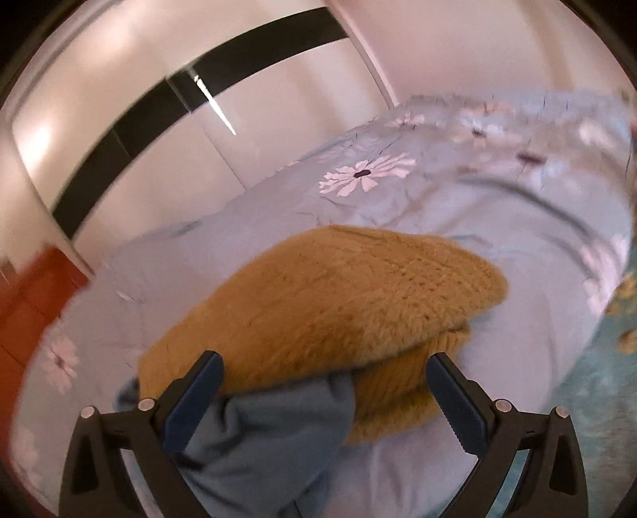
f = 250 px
Need depth of the spot at pixel 405,191 from the camera. In centimetres, please. Leave out the unit. 32.4
Need depth of the spot at pixel 309,85 from the camera. In centimetres, please. Leave out the unit. 104.0
Need depth of the spot at pixel 521,179 from the camera. In centimetres, please. Leave out the unit. 18.1
Need depth of the spot at pixel 341,85 from the camera. In centimetres, please. Leave out the unit. 108.6
Need depth of the spot at pixel 423,132 from the camera. In centimetres, please. Leave out the unit. 50.1
Need depth of the spot at pixel 209,284 from the camera. In centimetres, please. Leave out the unit. 48.6
How much distance separates the camera from the spot at pixel 466,202 in centimetres? Leave out the unit. 22.4
Work out how far the spot at pixel 423,132 is from the spot at pixel 341,85. In centimetres, please. Leave out the unit. 96.9
